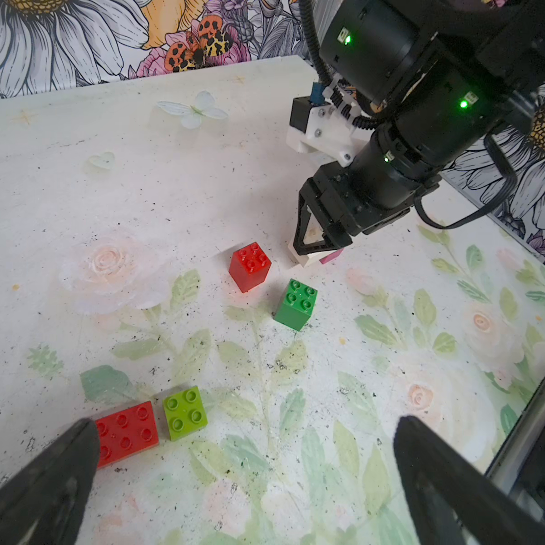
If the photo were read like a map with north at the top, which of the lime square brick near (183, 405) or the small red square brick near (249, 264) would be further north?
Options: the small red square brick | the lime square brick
the small red square brick
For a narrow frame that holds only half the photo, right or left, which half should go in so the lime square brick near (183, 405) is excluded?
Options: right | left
right
